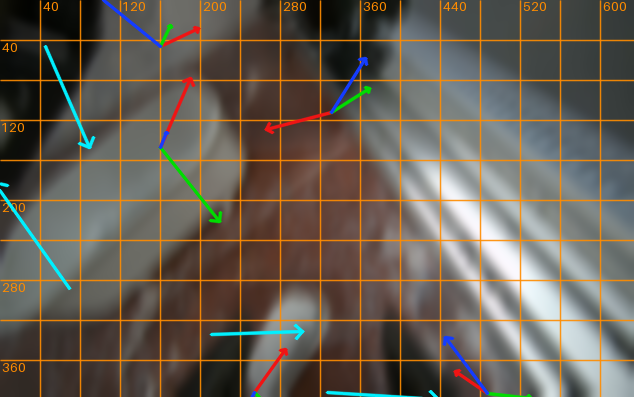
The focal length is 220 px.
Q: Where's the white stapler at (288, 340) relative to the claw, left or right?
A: left
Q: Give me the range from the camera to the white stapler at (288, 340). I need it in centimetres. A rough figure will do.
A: 12 cm
